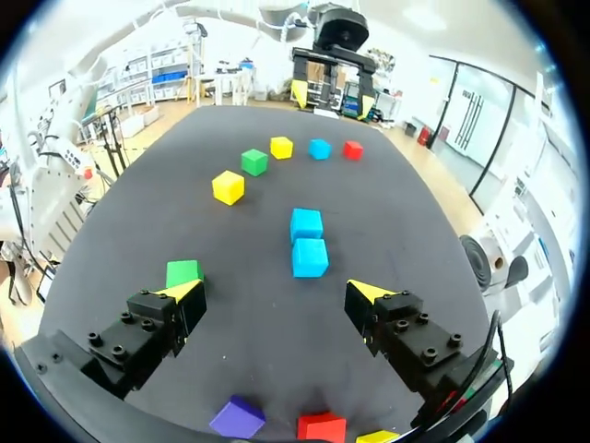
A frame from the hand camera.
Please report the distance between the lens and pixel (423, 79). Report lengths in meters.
2.877 m
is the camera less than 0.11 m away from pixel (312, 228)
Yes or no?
no
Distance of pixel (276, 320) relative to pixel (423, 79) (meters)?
5.508 m
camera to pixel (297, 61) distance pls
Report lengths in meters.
0.225 m
